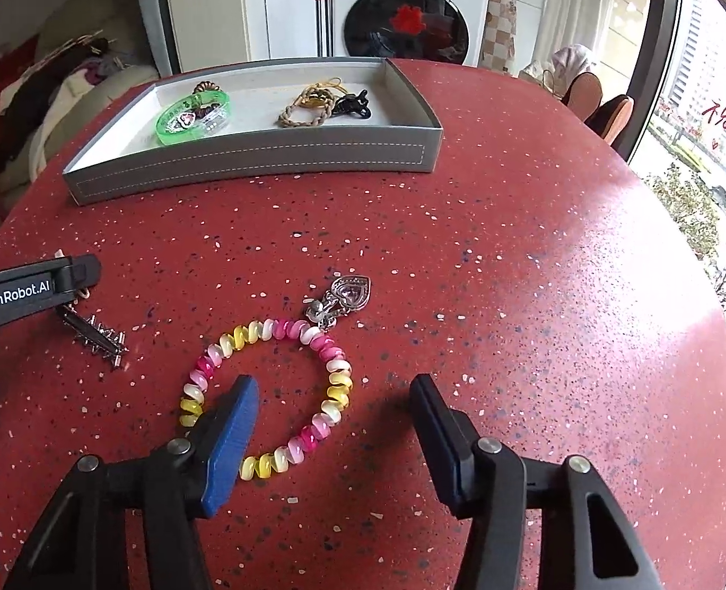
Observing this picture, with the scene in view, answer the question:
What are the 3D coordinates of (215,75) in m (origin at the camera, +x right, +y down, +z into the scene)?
(-0.166, -0.262, 0.292)

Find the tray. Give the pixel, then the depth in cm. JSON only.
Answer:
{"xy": [256, 167], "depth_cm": 19.8}

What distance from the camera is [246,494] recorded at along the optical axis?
0.322 feet

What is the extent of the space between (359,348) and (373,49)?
1331mm

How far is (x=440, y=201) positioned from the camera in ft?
0.660

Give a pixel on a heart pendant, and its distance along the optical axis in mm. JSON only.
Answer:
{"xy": [349, 295], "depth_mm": 148}

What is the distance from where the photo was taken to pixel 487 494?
5.9 centimetres

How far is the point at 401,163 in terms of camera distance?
209 mm

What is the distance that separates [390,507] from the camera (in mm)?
100

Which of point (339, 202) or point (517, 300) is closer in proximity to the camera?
point (517, 300)

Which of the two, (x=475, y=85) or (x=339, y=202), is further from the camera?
(x=475, y=85)

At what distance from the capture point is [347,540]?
0.301 ft

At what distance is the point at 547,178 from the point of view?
0.238 m

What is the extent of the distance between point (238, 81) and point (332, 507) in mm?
411

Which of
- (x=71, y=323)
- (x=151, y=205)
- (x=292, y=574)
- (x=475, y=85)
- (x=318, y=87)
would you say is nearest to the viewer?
(x=292, y=574)

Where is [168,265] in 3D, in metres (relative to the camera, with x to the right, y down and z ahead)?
(-0.107, -0.017, 0.157)

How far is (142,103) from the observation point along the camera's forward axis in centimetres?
26.1

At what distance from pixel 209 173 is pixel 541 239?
0.226 metres

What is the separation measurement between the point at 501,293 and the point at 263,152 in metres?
0.166
